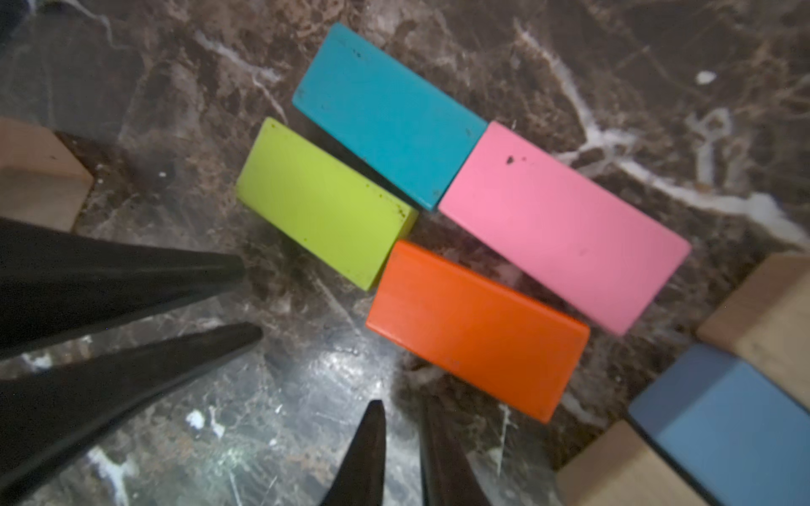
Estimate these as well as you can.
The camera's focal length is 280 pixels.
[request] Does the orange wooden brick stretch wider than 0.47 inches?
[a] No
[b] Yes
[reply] [b] Yes
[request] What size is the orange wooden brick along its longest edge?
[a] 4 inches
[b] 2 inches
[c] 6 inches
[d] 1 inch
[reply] [b] 2 inches
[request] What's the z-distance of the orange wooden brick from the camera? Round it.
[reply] 3 inches.
